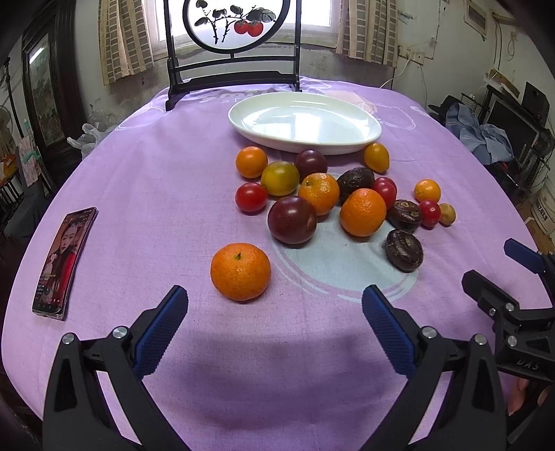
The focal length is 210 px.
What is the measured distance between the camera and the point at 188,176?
0.828 feet

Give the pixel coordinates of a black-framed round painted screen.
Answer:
(236, 45)

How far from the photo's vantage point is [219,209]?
8.52 inches

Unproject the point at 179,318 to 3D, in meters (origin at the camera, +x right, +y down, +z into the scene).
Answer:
(-0.049, 0.047, 0.097)

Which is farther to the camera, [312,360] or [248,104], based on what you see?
[248,104]

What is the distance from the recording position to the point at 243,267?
14.0cm

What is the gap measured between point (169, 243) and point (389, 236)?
0.681ft

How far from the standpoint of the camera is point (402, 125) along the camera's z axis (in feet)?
1.249

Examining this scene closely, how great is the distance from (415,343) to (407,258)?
11.8 cm

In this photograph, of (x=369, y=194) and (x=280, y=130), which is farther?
(x=280, y=130)

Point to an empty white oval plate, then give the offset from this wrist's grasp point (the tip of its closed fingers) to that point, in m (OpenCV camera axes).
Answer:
[347,144], offset (0.090, -0.138, 0.108)

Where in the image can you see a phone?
[64,262]

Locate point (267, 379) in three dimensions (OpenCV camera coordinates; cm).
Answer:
(-0.5, 10.2, 11.8)

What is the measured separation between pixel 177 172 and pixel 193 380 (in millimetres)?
242

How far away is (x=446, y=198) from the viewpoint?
237 millimetres

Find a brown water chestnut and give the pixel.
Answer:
(404, 250)

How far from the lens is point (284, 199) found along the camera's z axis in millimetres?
175

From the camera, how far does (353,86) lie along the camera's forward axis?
0.535 m

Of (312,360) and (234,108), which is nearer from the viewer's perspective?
(312,360)

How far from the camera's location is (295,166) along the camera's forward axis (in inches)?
8.71

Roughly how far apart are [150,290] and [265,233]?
0.388 feet
